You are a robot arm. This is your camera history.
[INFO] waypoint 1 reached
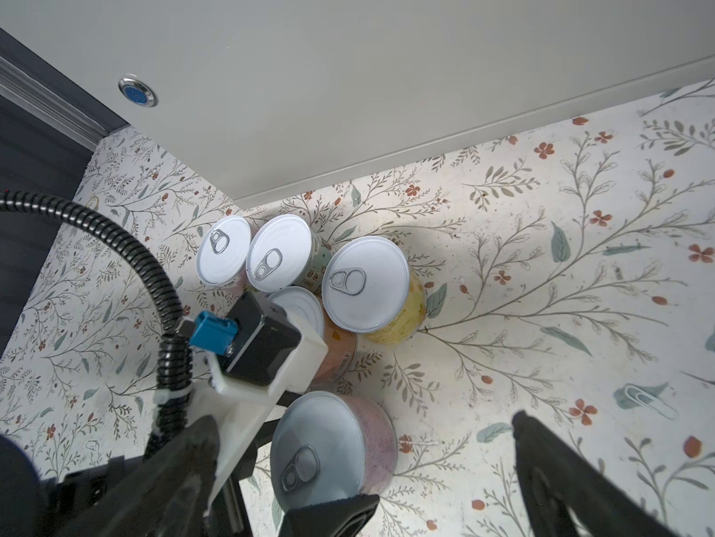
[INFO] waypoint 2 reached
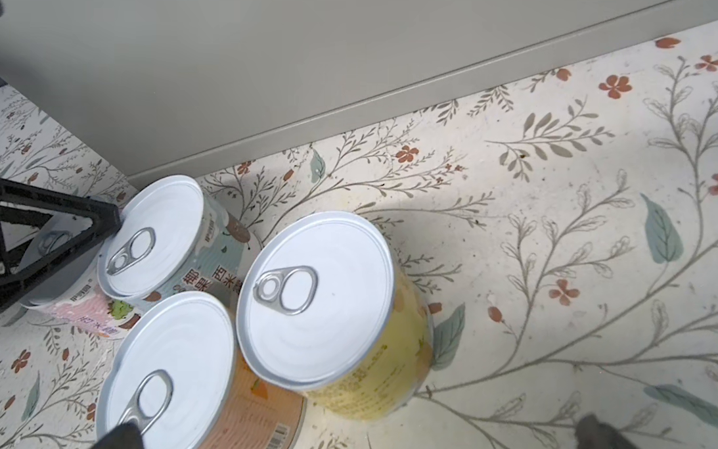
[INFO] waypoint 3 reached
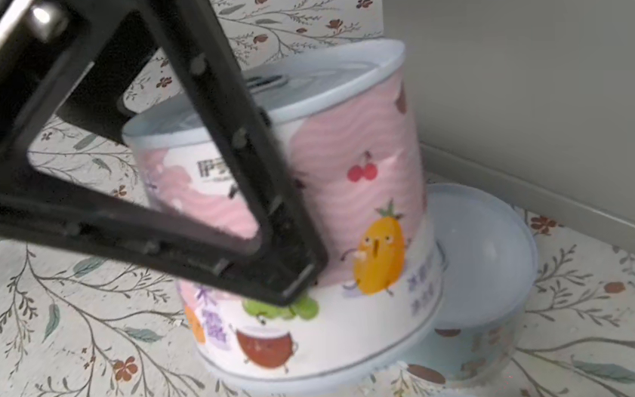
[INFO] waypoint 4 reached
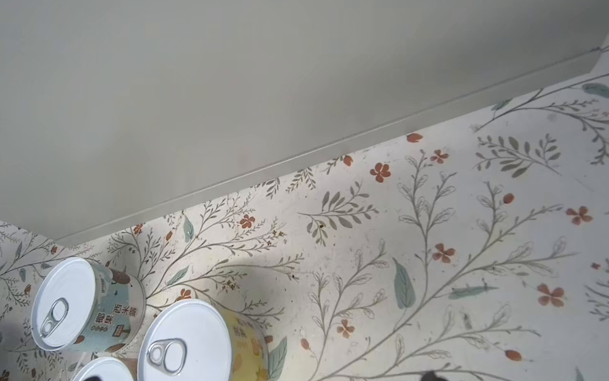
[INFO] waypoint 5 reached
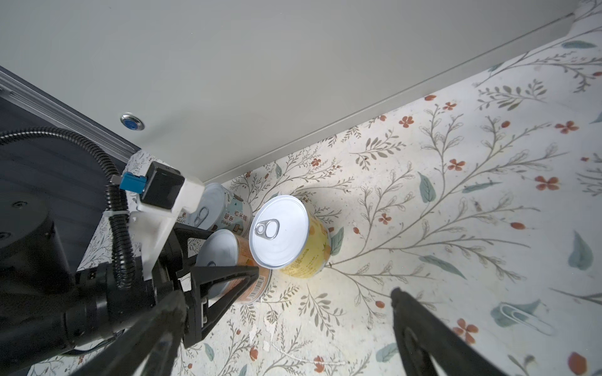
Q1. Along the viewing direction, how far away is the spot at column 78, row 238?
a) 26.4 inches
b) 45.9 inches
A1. a) 26.4 inches

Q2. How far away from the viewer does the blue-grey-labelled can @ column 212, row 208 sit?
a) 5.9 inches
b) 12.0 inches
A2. b) 12.0 inches

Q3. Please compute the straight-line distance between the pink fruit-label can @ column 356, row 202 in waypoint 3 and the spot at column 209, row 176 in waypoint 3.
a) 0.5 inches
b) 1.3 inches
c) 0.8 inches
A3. b) 1.3 inches

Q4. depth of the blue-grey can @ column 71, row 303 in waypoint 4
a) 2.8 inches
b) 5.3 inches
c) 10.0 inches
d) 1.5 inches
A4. c) 10.0 inches

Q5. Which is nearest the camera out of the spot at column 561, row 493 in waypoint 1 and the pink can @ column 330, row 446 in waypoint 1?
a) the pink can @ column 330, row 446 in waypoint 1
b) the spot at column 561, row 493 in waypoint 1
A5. b) the spot at column 561, row 493 in waypoint 1

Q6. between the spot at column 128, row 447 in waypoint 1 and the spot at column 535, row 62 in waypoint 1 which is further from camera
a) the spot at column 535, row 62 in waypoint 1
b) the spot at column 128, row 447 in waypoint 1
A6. b) the spot at column 128, row 447 in waypoint 1

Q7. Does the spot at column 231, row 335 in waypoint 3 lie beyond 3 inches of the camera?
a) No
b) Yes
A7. b) Yes

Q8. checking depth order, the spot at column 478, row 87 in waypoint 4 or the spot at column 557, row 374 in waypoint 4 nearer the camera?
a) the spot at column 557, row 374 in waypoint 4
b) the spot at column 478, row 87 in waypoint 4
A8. a) the spot at column 557, row 374 in waypoint 4

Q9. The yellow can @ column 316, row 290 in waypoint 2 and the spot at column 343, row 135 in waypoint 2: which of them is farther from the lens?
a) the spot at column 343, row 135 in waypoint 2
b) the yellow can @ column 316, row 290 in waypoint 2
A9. a) the spot at column 343, row 135 in waypoint 2

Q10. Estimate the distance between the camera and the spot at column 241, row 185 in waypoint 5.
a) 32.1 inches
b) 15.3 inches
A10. b) 15.3 inches

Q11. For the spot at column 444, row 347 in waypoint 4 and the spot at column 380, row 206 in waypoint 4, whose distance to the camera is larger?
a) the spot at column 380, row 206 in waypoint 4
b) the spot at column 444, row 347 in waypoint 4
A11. a) the spot at column 380, row 206 in waypoint 4

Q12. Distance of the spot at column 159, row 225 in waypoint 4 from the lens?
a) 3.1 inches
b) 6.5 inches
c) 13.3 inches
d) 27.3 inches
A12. c) 13.3 inches

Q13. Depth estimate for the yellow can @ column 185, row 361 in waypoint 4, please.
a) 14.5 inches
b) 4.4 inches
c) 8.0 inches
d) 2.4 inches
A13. c) 8.0 inches

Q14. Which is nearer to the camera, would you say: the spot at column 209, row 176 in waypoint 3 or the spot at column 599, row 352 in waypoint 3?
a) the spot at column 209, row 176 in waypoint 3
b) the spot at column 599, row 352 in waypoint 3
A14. a) the spot at column 209, row 176 in waypoint 3

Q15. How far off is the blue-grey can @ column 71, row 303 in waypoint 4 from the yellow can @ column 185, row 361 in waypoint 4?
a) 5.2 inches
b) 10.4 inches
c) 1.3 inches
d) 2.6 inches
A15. a) 5.2 inches

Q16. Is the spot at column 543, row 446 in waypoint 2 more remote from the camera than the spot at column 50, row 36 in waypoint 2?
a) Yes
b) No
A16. b) No

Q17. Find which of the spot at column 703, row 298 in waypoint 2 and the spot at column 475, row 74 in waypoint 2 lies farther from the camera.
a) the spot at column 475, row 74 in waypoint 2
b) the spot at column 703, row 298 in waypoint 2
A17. a) the spot at column 475, row 74 in waypoint 2

